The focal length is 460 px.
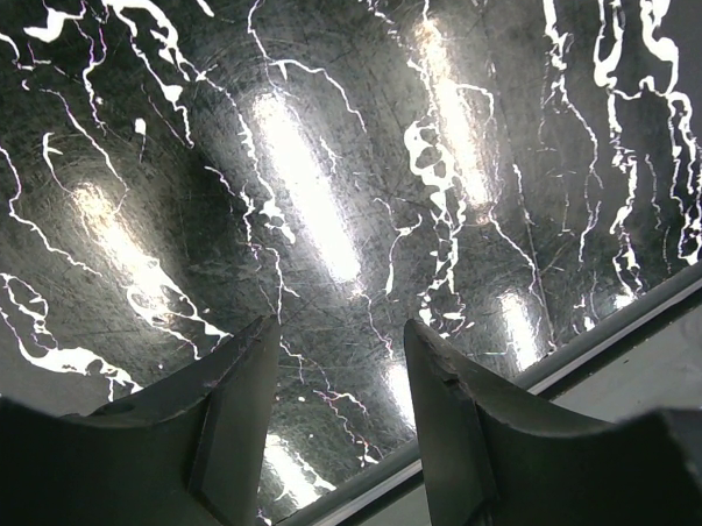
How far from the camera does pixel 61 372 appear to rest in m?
0.225

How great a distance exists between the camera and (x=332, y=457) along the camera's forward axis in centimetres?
30.1

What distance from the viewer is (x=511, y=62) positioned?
254 millimetres

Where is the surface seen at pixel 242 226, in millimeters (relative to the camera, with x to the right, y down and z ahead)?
(-56, -19, 233)

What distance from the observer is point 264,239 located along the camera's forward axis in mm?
239

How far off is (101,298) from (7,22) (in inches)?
4.74

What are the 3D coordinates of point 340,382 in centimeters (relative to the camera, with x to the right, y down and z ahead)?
(-0.7, 7.5, 28.4)

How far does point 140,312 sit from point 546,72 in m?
0.261

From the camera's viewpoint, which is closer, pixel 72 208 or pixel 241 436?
pixel 241 436

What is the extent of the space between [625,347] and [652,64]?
0.214 m

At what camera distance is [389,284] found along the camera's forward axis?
0.273 m

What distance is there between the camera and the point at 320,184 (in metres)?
0.240

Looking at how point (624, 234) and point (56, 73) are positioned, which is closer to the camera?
point (56, 73)

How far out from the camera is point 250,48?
208 millimetres

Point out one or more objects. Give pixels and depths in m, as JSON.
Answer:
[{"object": "table", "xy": [324, 162], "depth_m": 0.236}]

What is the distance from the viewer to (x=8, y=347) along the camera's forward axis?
21.3 cm
